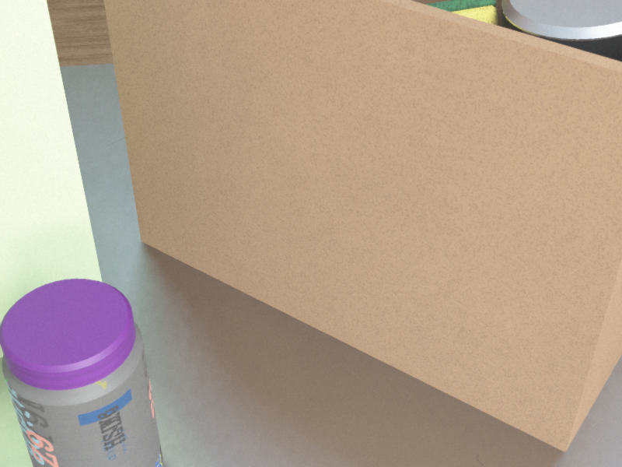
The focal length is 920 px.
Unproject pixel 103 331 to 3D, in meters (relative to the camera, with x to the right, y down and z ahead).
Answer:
(-0.089, 0.042, 0.392)

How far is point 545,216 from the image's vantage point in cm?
40.5

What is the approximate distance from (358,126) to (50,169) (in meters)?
0.160

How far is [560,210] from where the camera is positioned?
0.398m

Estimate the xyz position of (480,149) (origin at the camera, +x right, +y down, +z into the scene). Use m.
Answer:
(0.075, -0.037, 0.406)

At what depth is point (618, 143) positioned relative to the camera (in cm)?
36.4

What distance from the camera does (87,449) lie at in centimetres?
40.7

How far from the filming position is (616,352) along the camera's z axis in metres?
0.508

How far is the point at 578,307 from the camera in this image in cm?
42.2

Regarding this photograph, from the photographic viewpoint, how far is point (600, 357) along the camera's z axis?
0.457 metres

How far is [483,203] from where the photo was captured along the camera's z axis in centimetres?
42.2

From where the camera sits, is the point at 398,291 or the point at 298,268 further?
the point at 298,268

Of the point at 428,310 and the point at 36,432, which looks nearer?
the point at 36,432

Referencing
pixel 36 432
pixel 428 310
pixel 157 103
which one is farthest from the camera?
pixel 157 103

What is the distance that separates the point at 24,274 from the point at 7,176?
6.5 cm

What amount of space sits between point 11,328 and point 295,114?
0.172 metres

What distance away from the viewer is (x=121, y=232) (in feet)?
2.028

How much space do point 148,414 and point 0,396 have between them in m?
0.125

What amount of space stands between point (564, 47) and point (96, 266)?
0.942 ft

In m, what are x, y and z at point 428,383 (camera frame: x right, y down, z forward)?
(0.066, 0.084, 0.515)

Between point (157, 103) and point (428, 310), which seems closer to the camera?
point (428, 310)

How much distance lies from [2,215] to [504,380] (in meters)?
0.275

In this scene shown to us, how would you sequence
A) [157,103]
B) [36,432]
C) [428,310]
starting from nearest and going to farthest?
[36,432] < [428,310] < [157,103]
